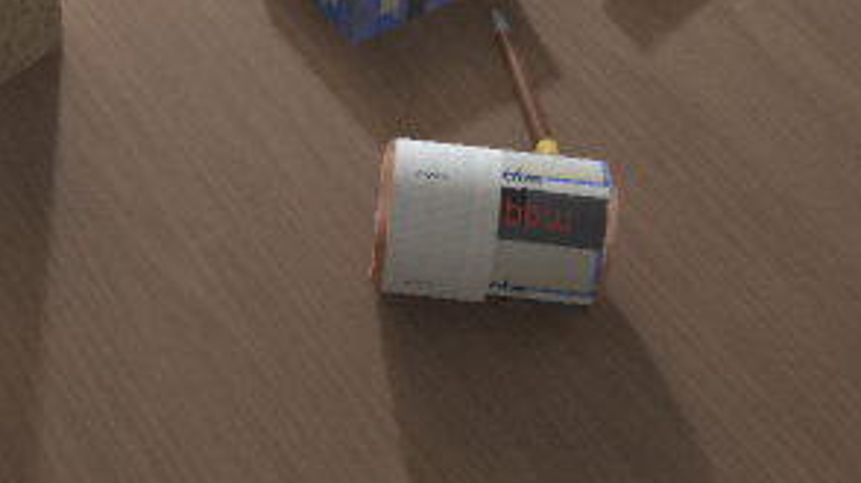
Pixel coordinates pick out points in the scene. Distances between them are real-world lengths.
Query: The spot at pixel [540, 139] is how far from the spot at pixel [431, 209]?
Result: 13.5 centimeters
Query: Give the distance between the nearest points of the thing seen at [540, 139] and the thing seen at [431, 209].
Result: 4.3 centimeters
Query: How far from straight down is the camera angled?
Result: 40 degrees
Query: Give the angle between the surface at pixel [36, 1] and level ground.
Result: 90 degrees
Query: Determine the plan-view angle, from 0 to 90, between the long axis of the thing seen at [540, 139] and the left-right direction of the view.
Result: 76 degrees
